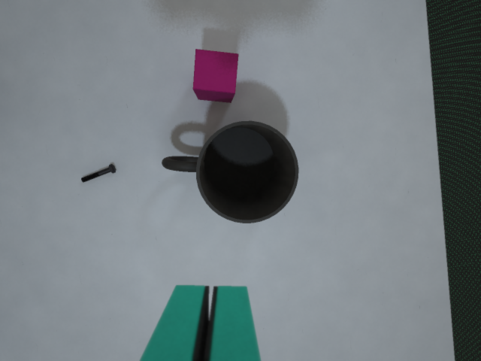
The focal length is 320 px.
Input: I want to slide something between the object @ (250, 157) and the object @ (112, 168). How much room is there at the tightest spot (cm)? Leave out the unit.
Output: 7.5
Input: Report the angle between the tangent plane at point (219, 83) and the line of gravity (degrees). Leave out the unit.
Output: 90
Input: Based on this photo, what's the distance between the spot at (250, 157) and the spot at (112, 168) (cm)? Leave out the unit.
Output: 16.0
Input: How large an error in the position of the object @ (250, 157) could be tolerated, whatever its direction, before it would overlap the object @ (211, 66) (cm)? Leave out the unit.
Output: 2.6
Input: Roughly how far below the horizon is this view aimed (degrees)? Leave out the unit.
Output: 81
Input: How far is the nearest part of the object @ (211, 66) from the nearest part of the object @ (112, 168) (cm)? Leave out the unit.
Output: 12.4
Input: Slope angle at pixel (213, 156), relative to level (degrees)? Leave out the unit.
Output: 0
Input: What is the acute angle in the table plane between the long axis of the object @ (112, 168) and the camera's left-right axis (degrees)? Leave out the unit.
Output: 21
